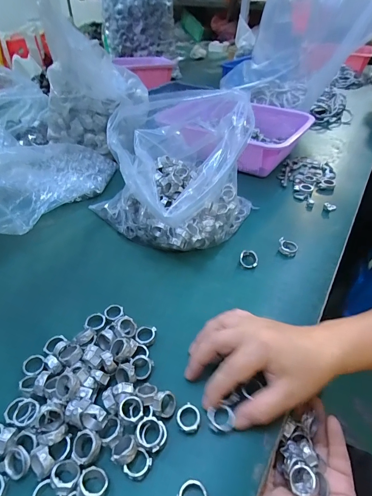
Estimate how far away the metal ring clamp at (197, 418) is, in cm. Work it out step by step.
Opposite edges: (188, 403), (188, 433)
Real span ~ 2.7 cm
Span in pixels = 433 - 403 = 30 px
Focal length ~ 300 px
Depth = focal length * real span / span in pixels = 300 * 2.7 / 30 = 27.0 cm
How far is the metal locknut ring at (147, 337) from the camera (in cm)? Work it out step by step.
Opposite edges: (134, 336), (156, 336)
Real span ~ 2.3 cm
Span in pixels = 156 - 134 = 22 px
Depth = focal length * real span / span in pixels = 300 * 2.3 / 22 = 31.4 cm
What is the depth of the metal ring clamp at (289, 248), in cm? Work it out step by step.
Opposite edges: (278, 241), (298, 249)
Real span ~ 3.1 cm
Span in pixels = sqrt((298 - 278)**2 + (249 - 241)**2) = 22 px
Depth = focal length * real span / span in pixels = 300 * 3.1 / 22 = 42.3 cm
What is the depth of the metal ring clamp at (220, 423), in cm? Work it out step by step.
Opposite edges: (223, 404), (223, 432)
Real span ~ 2.5 cm
Span in pixels = 432 - 404 = 28 px
Depth = focal length * real span / span in pixels = 300 * 2.5 / 28 = 26.8 cm
